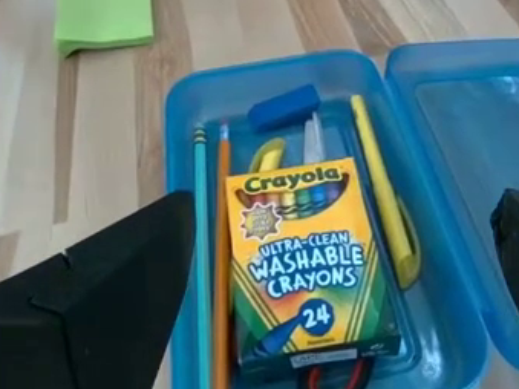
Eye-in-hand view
### Suppose a robot labels objects in order along a horizontal pass, and the orange pencil at (222, 265) gets an earlier label than the yellow pencil at (380, 195). Did it start at the left or right?
Left

### Which way does the yellow pencil at (380, 195) travel if it's shoved outward, away from the photo's middle, left or right?
Right

